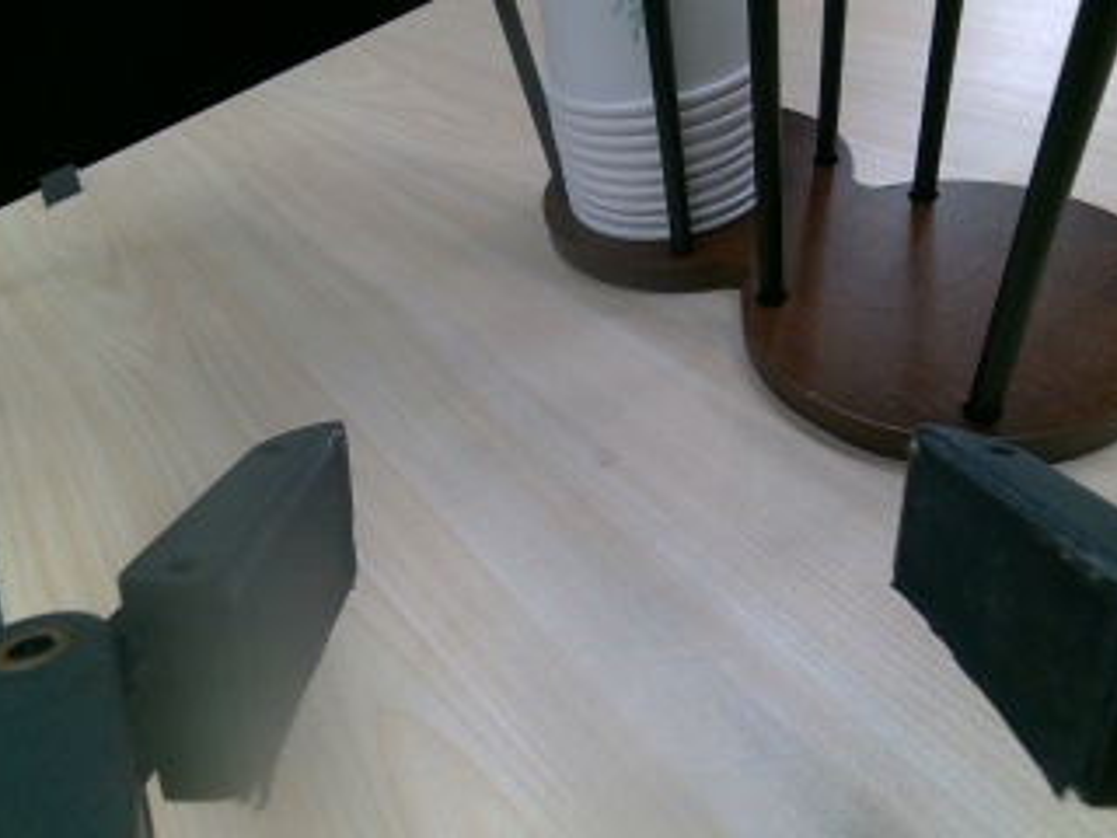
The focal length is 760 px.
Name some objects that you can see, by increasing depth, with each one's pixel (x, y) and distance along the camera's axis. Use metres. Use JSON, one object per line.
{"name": "white paper cup", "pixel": [731, 92], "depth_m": 0.212}
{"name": "white paper cup", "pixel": [734, 106], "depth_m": 0.214}
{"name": "white paper cup", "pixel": [713, 137], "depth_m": 0.218}
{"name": "white paper cup", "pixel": [640, 162], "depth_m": 0.222}
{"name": "white paper cup", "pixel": [727, 190], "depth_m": 0.231}
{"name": "white paper cup", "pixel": [584, 183], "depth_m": 0.239}
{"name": "white paper cup", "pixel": [616, 225], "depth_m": 0.243}

